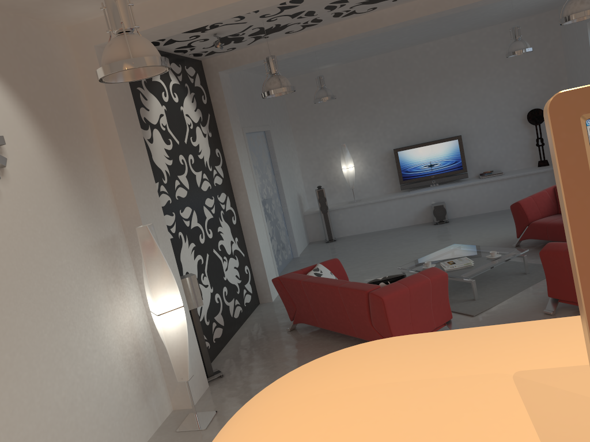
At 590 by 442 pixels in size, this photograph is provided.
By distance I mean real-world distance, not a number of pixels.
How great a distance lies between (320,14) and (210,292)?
342 centimetres

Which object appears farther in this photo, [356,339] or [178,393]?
[356,339]

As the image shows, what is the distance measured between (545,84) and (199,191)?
744 cm

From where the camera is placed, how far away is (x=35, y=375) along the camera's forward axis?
330 centimetres

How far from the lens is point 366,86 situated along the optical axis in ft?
34.9

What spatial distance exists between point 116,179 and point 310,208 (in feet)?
23.8

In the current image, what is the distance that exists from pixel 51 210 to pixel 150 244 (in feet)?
2.58

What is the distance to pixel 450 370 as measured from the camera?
900mm

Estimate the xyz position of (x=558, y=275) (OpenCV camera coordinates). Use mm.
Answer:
(2531, 529, 4917)

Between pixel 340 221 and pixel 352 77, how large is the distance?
9.94 feet

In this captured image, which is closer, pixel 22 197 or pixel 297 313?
pixel 22 197

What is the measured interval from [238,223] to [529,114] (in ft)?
20.8

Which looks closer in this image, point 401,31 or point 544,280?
point 544,280

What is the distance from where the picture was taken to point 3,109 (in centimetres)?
343

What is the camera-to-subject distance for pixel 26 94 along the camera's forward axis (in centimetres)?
366

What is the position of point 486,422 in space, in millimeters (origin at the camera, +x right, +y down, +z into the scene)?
(275, 290, 735)

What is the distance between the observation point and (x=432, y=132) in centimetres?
1053

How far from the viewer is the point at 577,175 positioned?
0.38 meters

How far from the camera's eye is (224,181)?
694cm

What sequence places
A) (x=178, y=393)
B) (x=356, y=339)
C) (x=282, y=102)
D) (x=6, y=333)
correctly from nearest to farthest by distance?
(x=6, y=333) → (x=178, y=393) → (x=356, y=339) → (x=282, y=102)

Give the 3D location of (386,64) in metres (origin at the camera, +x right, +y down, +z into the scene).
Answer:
(1.88, -3.20, 10.46)

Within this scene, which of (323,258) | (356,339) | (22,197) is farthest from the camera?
(323,258)

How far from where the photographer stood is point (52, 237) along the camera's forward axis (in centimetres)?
366
